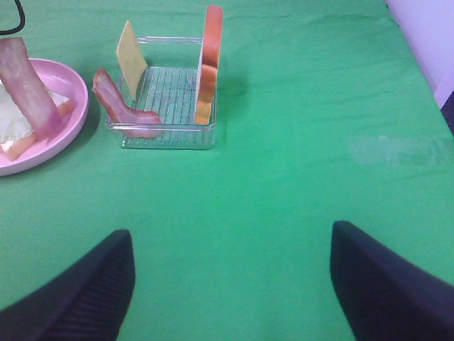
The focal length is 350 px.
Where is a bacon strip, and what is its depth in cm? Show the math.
Position in the image: (23, 83)
Edge pixels: (11, 95), (40, 80)
Size in the image = √((40 - 11)² + (95 - 80)²) = 33 px
Actual size ≈ 3.8 cm
Distance from the camera = focal length × actual size / size in the image = 350 × 3.8 / 33 = 40.3 cm
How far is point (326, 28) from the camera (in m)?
0.656
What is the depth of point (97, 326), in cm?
8.9
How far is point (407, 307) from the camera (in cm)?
7.6
